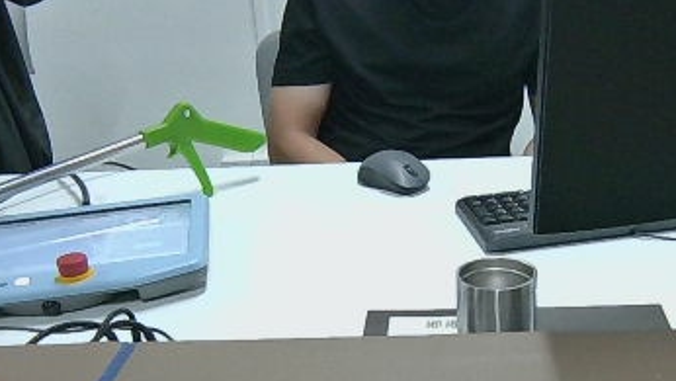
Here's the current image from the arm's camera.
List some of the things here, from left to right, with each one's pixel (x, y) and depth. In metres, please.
black computer mouse: [389, 170], 1.143 m
silver metal cup: [493, 294], 0.614 m
black keyboard: [501, 221], 0.992 m

